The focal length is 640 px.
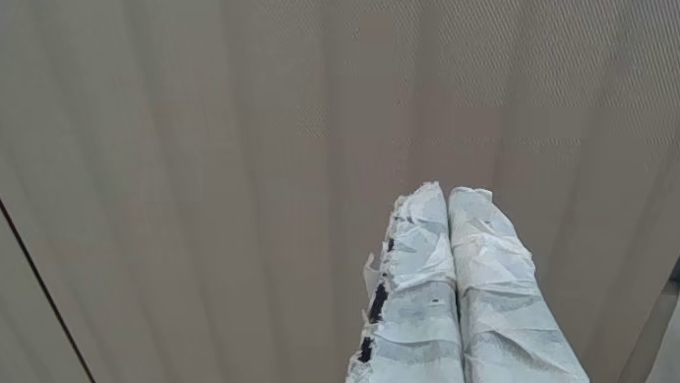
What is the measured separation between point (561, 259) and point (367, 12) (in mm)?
193

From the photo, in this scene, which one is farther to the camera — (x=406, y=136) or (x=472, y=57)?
(x=406, y=136)

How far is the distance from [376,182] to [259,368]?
20.1 centimetres

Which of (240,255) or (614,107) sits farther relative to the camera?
(240,255)

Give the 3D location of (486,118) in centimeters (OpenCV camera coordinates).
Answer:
(7.4, -3.6, 32.1)

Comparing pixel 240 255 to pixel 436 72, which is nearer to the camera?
pixel 436 72

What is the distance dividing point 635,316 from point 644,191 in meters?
0.111

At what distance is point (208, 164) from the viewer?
356 mm

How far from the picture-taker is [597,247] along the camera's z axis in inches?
14.63

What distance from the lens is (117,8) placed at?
30.3 cm

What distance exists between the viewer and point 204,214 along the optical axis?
1.242 ft

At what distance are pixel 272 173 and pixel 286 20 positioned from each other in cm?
8.9

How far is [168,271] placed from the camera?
1.355 feet

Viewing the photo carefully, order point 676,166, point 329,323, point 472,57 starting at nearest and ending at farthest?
point 472,57 < point 676,166 < point 329,323

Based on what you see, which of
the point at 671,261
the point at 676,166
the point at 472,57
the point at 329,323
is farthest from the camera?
the point at 329,323

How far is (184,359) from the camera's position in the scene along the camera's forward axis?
47.5 centimetres

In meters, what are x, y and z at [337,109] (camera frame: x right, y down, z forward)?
(0.000, -0.040, 0.325)

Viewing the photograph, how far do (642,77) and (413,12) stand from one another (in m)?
0.114

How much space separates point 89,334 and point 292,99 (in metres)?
0.256

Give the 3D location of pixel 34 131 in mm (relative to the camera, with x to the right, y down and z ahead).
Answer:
(-158, -30, 352)

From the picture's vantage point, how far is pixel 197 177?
36.2cm

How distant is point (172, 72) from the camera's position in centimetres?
32.1

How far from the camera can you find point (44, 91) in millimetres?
335
